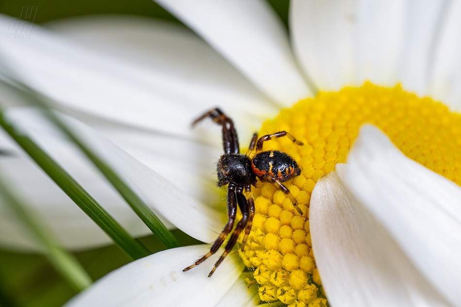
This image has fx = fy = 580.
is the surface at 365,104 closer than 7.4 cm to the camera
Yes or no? Yes.
